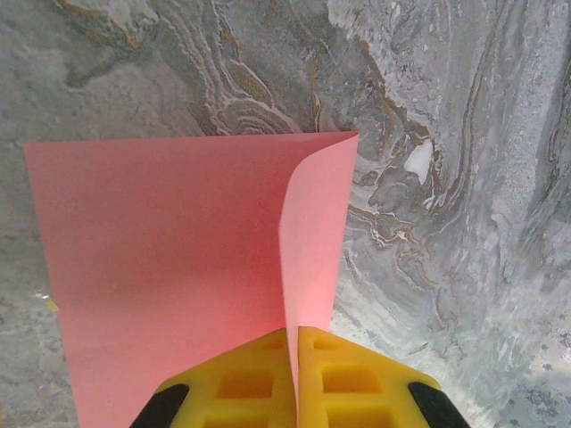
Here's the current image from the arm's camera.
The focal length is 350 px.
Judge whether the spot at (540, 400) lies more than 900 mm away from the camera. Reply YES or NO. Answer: NO
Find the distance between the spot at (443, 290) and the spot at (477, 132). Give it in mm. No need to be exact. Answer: 105 mm
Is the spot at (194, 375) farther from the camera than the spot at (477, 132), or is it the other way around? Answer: the spot at (477, 132)
